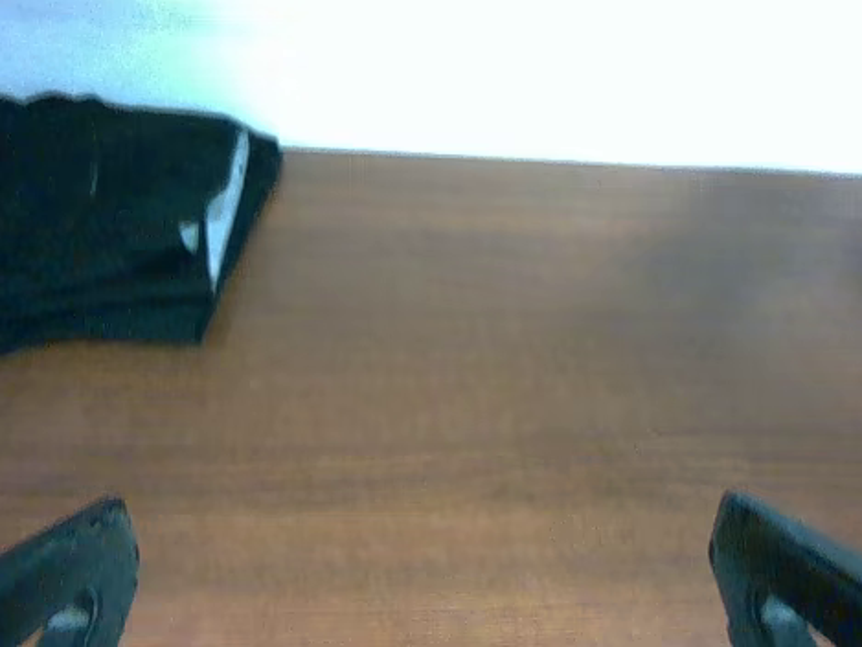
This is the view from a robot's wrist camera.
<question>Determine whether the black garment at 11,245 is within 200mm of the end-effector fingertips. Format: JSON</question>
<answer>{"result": false}</answer>
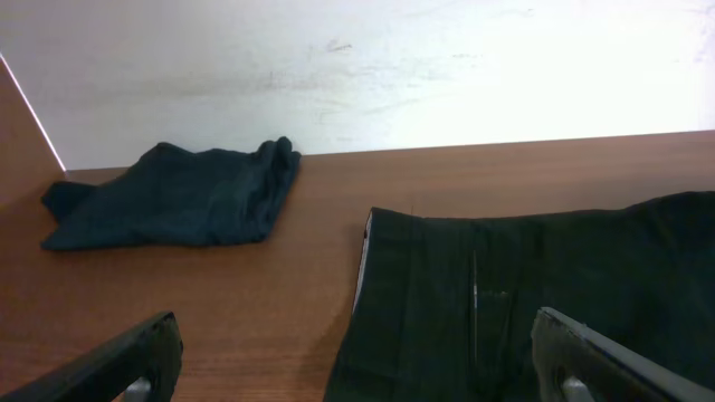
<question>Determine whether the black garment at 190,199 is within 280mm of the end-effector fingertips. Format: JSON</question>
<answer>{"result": false}</answer>
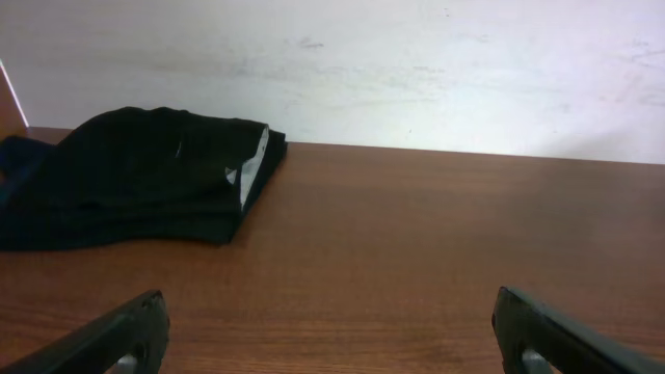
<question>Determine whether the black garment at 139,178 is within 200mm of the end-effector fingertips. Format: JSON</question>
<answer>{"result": false}</answer>
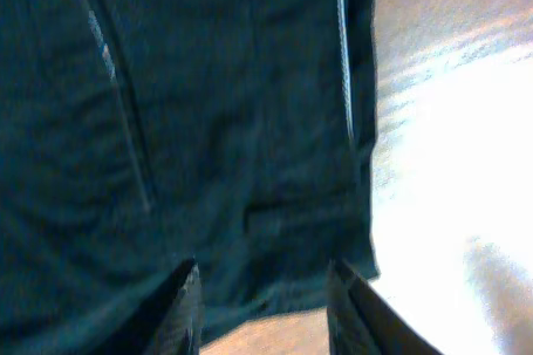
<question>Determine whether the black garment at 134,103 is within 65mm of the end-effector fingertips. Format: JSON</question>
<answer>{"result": false}</answer>
